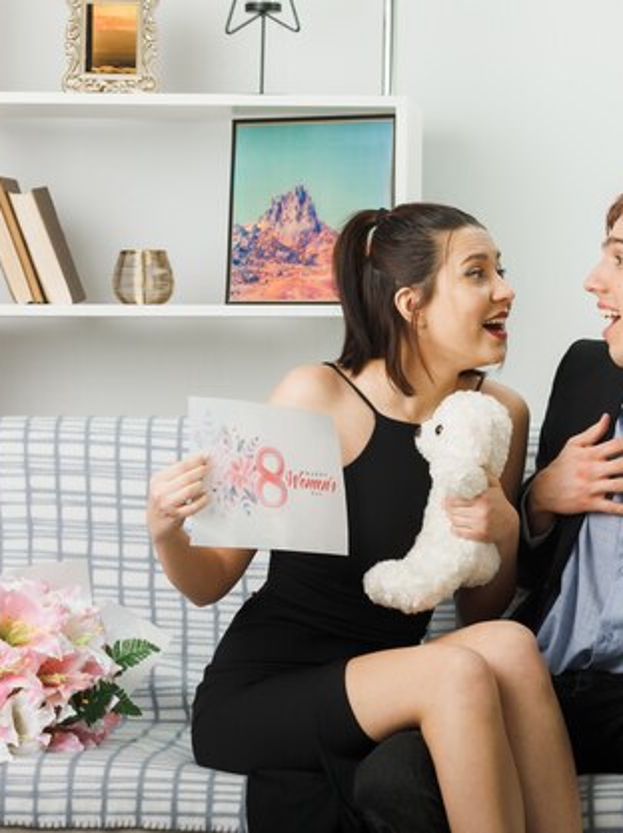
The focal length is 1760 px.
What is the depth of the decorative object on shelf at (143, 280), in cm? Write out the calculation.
Opposite edges: (113, 277), (174, 276)
Real span ≈ 11.3 cm
Span in pixels = √((174 − 113)² + (277 − 276)²) = 61 px
Depth = focal length × real span / span in pixels = 1760 × 11.3 / 61 = 326.0 cm
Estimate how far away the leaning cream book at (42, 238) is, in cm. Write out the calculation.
Opposite edges: (28, 189), (69, 304)
Real span ≈ 22.5 cm
Span in pixels = √((69 − 28)² + (304 − 189)²) = 122 px
Depth = focal length × real span / span in pixels = 1760 × 22.5 / 122 = 324.6 cm
